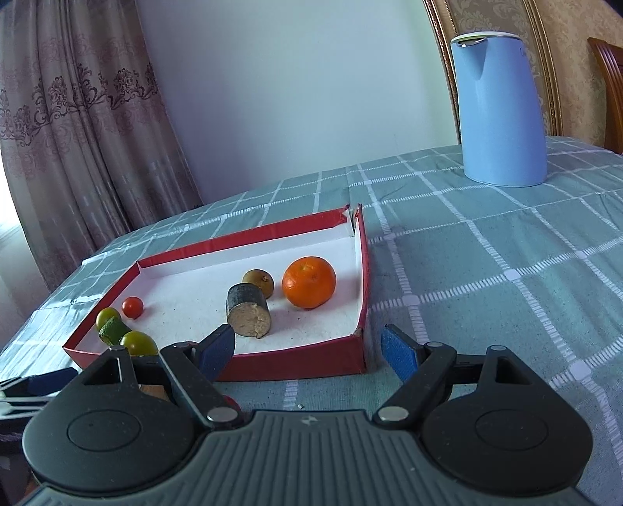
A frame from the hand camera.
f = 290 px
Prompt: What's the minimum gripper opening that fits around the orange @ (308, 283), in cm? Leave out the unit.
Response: 4.4

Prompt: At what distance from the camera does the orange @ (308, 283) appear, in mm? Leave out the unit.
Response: 227

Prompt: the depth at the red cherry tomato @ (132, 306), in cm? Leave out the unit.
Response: 29.5

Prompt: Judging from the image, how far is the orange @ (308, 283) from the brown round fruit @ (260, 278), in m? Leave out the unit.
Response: 0.054

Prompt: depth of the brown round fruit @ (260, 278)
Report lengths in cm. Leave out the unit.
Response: 26.0

